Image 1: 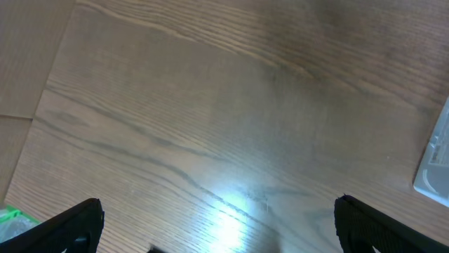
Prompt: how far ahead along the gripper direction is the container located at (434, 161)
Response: Approx. 21.5 cm.

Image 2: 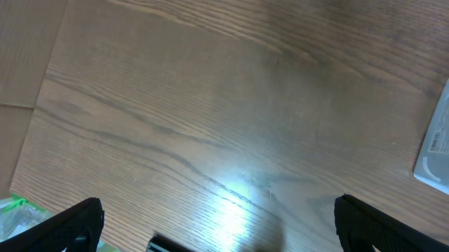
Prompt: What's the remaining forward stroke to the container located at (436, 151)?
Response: Approx. 21.5 cm.

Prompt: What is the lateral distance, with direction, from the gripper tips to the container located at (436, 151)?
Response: Right by 31.5 cm.

